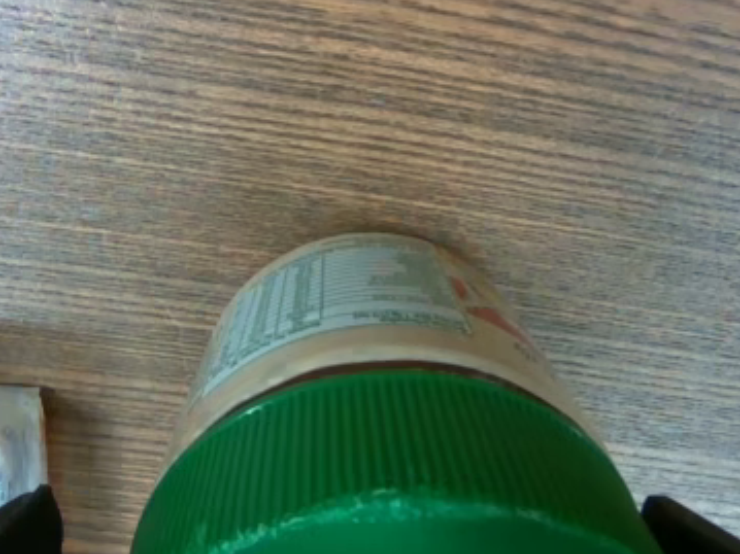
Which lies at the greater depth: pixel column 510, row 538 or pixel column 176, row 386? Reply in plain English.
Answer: It would be pixel column 176, row 386.
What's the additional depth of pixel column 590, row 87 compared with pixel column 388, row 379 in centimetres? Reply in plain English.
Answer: 4.9 cm.
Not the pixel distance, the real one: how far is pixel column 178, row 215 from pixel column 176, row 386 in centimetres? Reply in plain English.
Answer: My estimate is 3.9 cm.
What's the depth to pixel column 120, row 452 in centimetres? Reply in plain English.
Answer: Its depth is about 15.0 cm.
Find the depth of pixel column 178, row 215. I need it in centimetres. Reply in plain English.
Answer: Pixel column 178, row 215 sits about 13.2 cm away.
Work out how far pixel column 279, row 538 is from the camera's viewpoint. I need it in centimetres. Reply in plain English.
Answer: 6.1 cm or so.
